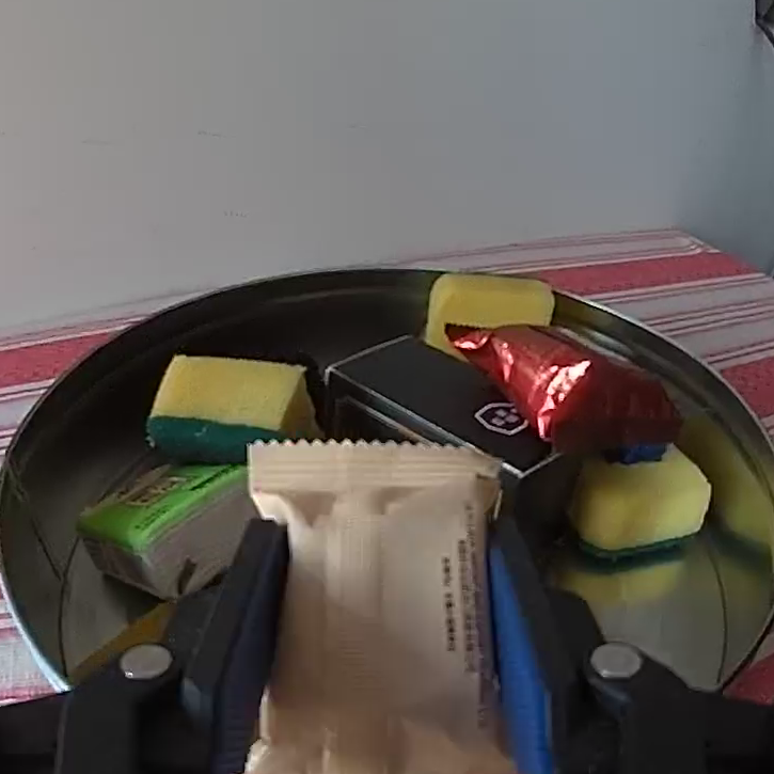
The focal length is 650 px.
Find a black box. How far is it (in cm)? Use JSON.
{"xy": [400, 388], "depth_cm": 23.2}
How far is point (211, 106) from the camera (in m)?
0.390
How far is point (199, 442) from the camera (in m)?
0.210
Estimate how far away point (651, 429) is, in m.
0.204
